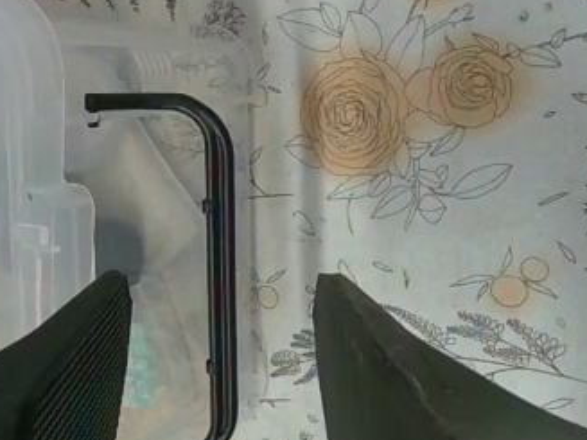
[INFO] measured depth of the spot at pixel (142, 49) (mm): 306
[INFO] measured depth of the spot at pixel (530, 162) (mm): 248
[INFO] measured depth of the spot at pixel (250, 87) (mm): 287
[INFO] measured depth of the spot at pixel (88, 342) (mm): 104
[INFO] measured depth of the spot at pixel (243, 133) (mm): 291
